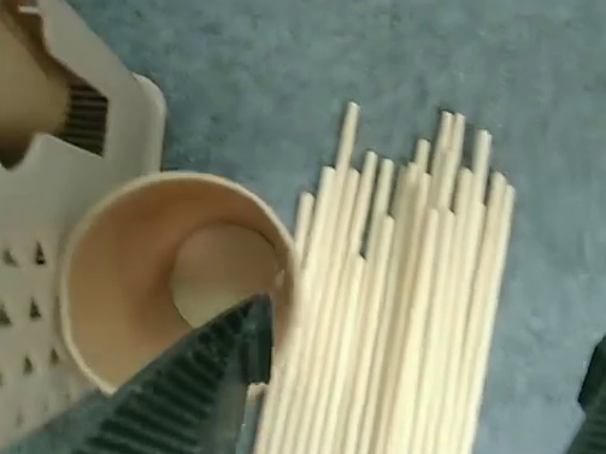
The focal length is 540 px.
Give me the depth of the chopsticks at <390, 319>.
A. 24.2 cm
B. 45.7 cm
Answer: A
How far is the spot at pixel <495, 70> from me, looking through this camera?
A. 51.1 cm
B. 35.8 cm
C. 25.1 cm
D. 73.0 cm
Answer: C
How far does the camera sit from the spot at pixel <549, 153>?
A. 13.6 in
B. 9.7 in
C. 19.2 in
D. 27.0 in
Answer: B
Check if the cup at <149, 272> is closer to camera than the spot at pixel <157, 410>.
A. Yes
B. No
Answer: B
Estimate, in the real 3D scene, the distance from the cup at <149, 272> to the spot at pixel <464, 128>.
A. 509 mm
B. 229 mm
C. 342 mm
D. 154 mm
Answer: D
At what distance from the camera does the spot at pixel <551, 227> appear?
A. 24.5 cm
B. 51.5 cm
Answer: A
